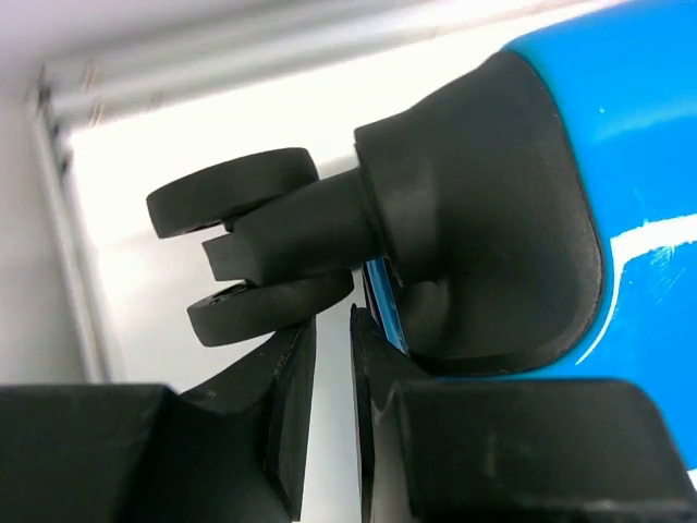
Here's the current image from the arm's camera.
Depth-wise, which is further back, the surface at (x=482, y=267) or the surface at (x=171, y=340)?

The surface at (x=171, y=340).

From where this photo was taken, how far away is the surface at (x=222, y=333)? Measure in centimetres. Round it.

Roughly 12 cm.

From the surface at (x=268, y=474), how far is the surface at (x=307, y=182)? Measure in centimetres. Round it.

Roughly 8 cm.

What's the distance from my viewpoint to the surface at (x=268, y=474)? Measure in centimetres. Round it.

Roughly 7 cm.

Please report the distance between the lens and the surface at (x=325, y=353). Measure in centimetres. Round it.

Roughly 31 cm.

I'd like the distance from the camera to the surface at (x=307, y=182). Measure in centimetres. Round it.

Roughly 12 cm.

